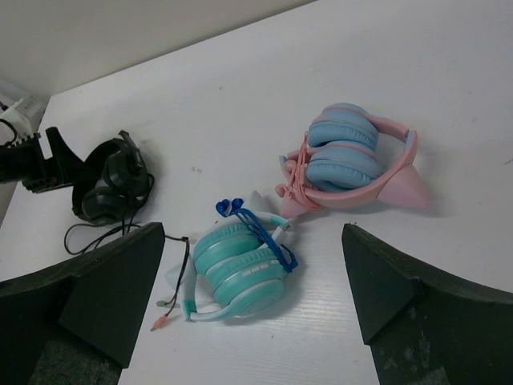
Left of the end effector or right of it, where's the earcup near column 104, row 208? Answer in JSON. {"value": "left"}
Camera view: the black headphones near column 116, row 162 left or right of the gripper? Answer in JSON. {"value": "left"}
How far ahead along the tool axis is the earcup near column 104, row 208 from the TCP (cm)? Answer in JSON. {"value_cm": 21.8}
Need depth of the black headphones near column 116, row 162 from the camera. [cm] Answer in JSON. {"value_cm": 51.7}
